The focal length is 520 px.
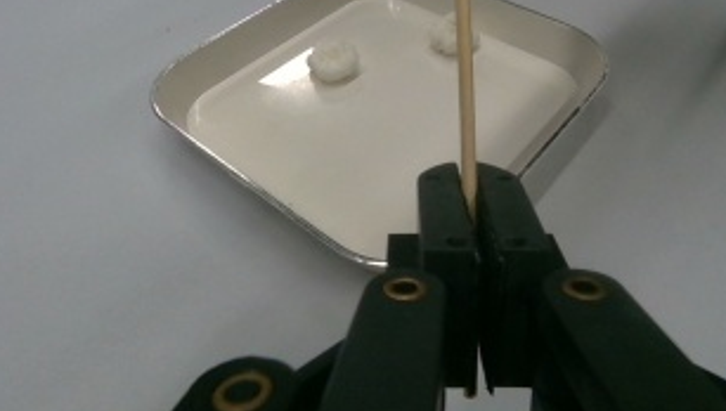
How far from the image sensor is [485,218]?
85 millimetres

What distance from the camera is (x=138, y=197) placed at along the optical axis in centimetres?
20.4

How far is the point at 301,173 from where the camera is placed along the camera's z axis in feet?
0.661

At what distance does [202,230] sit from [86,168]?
0.205 feet

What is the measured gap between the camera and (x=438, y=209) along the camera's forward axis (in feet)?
0.286

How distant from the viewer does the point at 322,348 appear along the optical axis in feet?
0.522

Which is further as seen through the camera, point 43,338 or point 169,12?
point 169,12

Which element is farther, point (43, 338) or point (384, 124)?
point (384, 124)

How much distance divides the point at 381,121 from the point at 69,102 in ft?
0.468

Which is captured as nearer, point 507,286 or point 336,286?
point 507,286

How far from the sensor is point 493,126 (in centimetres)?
20.8

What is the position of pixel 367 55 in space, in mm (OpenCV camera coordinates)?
(3, -72, 243)

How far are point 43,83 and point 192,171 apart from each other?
0.103 m

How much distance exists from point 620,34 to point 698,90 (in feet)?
0.167

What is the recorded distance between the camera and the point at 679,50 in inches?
9.11

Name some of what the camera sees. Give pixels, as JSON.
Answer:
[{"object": "thin wooden skewer", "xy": [462, 48]}]

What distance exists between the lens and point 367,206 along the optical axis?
0.618 ft

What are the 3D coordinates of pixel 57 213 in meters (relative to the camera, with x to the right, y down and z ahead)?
(-0.113, 0.003, 0.202)
